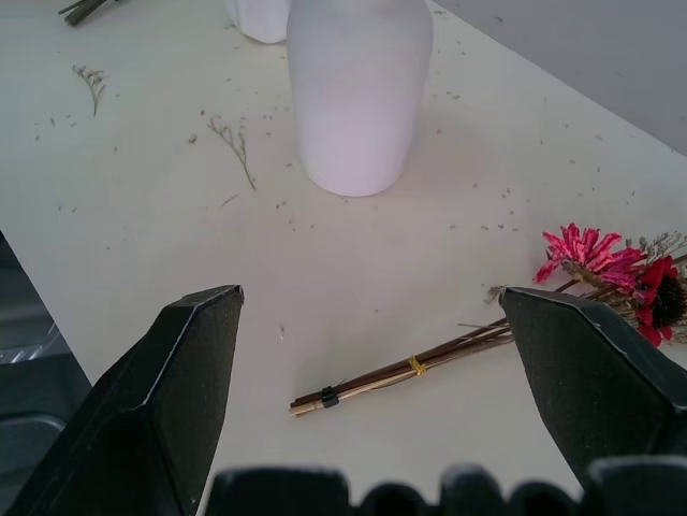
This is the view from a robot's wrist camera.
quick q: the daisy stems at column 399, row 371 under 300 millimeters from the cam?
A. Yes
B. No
A
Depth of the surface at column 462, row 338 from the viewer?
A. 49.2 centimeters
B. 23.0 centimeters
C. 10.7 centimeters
B
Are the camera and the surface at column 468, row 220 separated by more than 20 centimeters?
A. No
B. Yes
B
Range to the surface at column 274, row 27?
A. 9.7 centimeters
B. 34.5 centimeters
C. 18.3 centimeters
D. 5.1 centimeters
B
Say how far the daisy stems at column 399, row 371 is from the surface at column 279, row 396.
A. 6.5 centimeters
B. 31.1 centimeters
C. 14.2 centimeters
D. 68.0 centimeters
A
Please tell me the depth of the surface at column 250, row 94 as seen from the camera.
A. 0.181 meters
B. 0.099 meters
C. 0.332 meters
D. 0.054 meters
C
